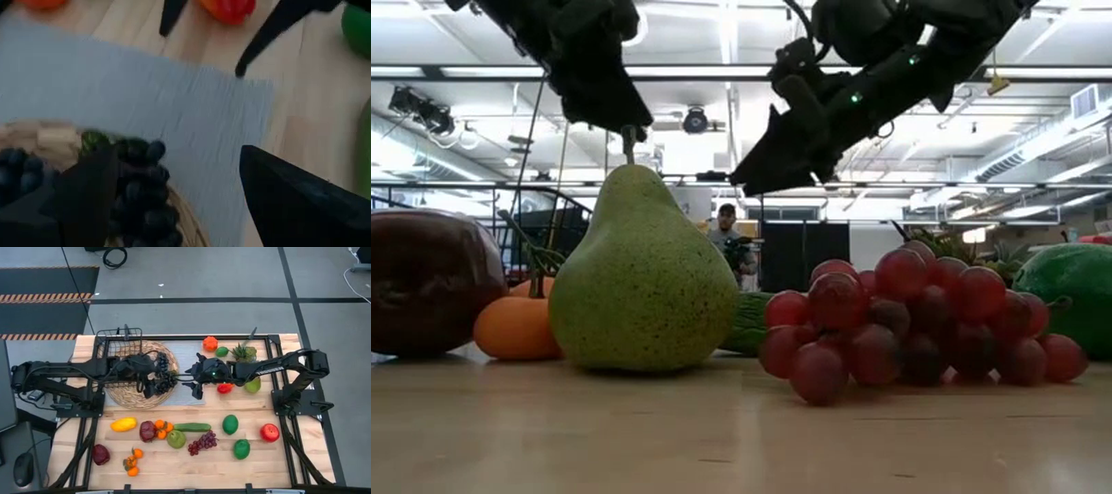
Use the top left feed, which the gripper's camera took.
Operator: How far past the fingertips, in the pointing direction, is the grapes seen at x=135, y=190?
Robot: Approx. 0.098 m
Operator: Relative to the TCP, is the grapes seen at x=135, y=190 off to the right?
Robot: No
